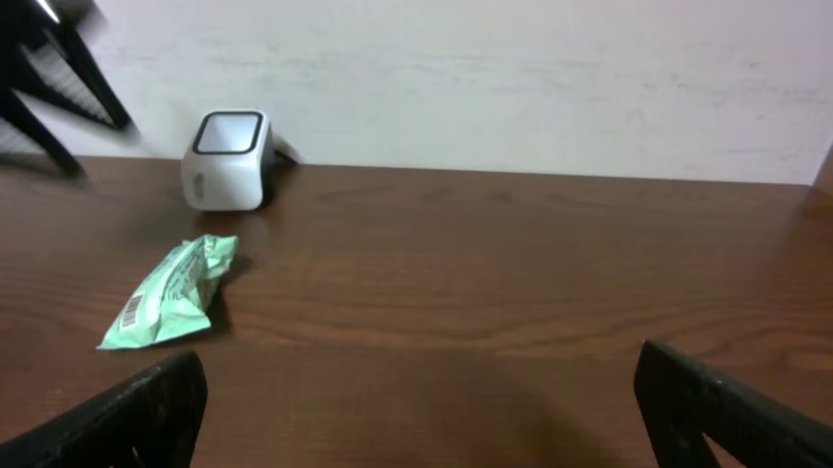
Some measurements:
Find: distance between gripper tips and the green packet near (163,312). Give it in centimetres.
27.0 cm.
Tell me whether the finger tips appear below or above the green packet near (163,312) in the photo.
Below.
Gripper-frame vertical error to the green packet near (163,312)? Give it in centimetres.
Down by 10.4 cm.
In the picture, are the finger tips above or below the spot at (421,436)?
Above.
